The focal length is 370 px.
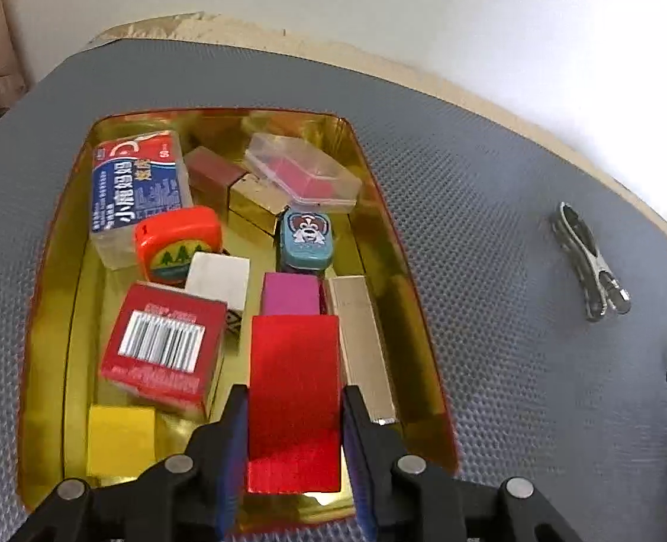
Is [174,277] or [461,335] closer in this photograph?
[174,277]

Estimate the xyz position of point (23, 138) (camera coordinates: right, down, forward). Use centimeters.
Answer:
(-28.3, -13.4, 23.0)

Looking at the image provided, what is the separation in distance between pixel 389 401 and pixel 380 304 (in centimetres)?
5.4

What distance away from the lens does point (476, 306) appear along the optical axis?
246 mm

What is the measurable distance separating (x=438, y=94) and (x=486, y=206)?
0.653ft

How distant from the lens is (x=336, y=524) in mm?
150

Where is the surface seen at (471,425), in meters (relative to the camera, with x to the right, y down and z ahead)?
(0.087, 0.093, 0.198)

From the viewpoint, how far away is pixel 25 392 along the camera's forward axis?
0.099m

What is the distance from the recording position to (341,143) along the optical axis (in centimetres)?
24.2

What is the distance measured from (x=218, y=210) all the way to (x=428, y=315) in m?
0.153

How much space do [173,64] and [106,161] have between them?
0.224 m

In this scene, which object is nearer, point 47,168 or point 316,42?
point 47,168

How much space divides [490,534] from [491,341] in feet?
0.615

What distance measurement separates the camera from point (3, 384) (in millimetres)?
133

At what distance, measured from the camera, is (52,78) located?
288 millimetres

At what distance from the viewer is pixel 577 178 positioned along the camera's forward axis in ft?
1.363

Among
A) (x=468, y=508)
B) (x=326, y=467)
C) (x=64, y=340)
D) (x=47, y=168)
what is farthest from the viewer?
(x=47, y=168)

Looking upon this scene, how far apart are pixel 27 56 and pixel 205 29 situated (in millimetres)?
402

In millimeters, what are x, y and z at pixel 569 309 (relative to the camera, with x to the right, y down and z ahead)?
(212, 29, 274)

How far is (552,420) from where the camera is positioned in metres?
0.213

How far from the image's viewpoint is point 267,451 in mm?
103

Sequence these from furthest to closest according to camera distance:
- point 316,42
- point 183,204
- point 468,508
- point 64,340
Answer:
1. point 316,42
2. point 183,204
3. point 64,340
4. point 468,508
